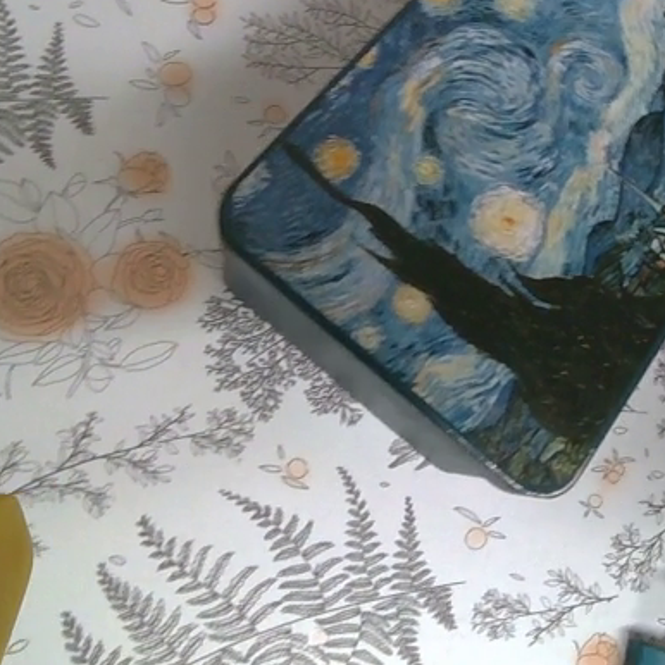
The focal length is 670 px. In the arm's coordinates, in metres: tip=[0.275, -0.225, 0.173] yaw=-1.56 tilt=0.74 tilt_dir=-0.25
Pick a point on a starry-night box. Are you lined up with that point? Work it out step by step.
Starry-night box: pixel (483, 229)
Going straight down, the gripper lands at: (261, 479)
Offset right in the picture ~ 0.058 m
Offset up in the picture ~ 0.072 m
Picture right, in the arm's axes = (cos(yaw), sin(yaw)) = (cos(-1.56), sin(-1.56)) = (0.011, -1.000)
Picture up, in the arm's axes = (-sin(yaw), cos(yaw)) = (1.000, 0.011)
Move = offset right * picture right + offset up * picture up = 0.058 * (0.011, -1.000) + 0.072 * (1.000, 0.011) = (0.073, -0.057) m
Target = tip + move = (0.275, -0.225) + (0.073, -0.057) = (0.348, -0.282) m
Length of the move = sqrt(0.073**2 + (-0.057)**2) = 0.093 m
Lined up (within 0.02 m)? 0.093 >= 0.02, so no
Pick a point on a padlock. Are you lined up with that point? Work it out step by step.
Padlock: pixel (643, 657)
Going straight down, the gripper lands at: (261, 479)
Offset right in the picture ~ 0.142 m
Offset up in the picture ~ -0.067 m
Picture right, in the arm's axes = (cos(yaw), sin(yaw)) = (cos(-1.56), sin(-1.56)) = (0.011, -1.000)
Picture up, in the arm's axes = (-sin(yaw), cos(yaw)) = (1.000, 0.011)
Move = offset right * picture right + offset up * picture up = 0.142 * (0.011, -1.000) + (-0.067) * (1.000, 0.011) = (-0.065, -0.143) m
Target = tip + move = (0.275, -0.225) + (-0.065, -0.143) = (0.210, -0.368) m
Length of the move = sqrt((-0.065)**2 + (-0.143)**2) = 0.157 m
Lined up (within 0.02 m)? 0.157 >= 0.02, so no
